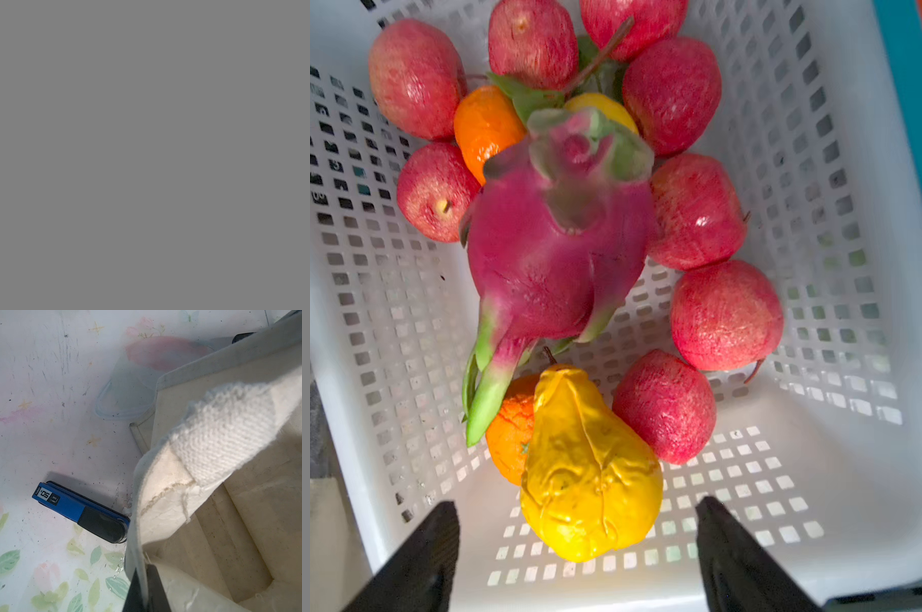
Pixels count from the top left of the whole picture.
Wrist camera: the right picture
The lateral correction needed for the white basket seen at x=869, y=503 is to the right.
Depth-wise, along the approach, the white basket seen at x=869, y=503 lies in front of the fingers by 4 cm.
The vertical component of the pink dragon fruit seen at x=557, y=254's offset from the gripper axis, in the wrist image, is 5 cm up.
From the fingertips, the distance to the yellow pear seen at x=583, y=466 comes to 6 cm.
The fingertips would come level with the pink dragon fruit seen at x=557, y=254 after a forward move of 7 cm.
